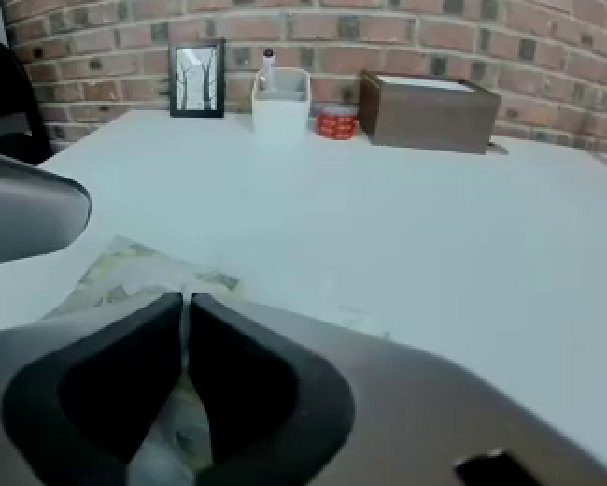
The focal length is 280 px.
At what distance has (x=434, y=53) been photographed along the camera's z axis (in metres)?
0.45

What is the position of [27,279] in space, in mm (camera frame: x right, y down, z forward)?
(-230, 51, 174)

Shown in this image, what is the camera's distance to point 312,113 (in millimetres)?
502

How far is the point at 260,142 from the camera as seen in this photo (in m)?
0.41

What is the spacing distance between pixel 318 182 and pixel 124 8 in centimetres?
50.5

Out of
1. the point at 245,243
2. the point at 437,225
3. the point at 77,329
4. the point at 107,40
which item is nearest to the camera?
the point at 77,329

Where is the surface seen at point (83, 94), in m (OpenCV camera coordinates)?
(-0.498, -0.332, 0.451)

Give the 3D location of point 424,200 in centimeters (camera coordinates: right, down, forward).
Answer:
(14.1, -4.3, 33.9)

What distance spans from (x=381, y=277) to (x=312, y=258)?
2.31 inches

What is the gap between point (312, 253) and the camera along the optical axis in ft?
0.85

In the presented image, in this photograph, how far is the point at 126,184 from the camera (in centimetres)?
29.2

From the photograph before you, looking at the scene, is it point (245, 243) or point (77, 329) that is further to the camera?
point (245, 243)

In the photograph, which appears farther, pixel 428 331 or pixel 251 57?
pixel 251 57

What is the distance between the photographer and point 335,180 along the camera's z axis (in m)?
0.35

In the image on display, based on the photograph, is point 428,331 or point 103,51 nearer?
point 428,331

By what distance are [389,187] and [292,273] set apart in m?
0.18

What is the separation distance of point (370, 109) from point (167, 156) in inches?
12.83

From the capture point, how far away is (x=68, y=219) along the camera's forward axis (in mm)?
75

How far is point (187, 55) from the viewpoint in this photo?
40.9 cm

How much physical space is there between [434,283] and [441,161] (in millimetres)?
237

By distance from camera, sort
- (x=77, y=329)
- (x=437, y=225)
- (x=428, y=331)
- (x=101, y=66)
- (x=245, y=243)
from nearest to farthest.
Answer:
(x=77, y=329)
(x=428, y=331)
(x=245, y=243)
(x=437, y=225)
(x=101, y=66)

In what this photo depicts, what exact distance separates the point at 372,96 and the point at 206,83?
0.29 meters

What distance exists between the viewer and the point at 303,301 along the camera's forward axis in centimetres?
22.3
